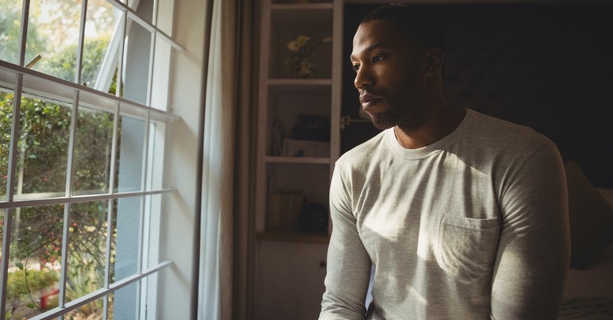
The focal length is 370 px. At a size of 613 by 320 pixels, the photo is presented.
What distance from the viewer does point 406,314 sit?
1.04 metres

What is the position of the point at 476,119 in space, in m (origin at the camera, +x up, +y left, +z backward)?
(0.12, -0.48, -1.05)

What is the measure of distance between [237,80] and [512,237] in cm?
146

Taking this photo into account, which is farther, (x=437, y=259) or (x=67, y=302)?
(x=67, y=302)

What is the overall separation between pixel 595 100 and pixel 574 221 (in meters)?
0.93

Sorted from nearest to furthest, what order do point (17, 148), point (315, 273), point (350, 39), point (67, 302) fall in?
point (17, 148) → point (67, 302) → point (315, 273) → point (350, 39)

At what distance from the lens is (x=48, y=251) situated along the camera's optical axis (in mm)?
1165

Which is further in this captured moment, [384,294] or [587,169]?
[587,169]

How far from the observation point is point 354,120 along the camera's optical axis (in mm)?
2517

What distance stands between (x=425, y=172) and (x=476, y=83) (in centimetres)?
176

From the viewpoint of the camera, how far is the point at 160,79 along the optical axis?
71.0 inches

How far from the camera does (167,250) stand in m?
1.79

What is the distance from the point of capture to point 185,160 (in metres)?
1.80

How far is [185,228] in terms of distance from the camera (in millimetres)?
1783

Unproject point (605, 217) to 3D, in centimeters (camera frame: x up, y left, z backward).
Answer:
(-32, -167, -206)

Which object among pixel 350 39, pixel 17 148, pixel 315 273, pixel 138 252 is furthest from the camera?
pixel 350 39

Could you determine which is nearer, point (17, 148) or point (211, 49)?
point (17, 148)

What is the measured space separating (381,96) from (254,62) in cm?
121

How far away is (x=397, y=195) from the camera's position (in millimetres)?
1093

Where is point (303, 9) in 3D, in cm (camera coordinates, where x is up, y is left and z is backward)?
(95, 2, -232)

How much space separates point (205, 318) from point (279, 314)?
2.27 feet

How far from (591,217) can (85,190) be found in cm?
250

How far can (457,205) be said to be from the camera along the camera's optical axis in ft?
3.21
